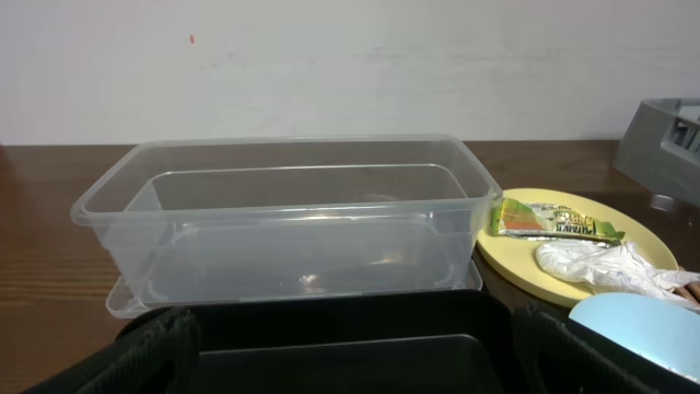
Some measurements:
Should a person facing the camera turn left to look at the yellow plate at (x=509, y=252)?
Answer: yes
Is the yellow plate at (x=509, y=252) closer to the right or left edge of the photo?
Answer: right
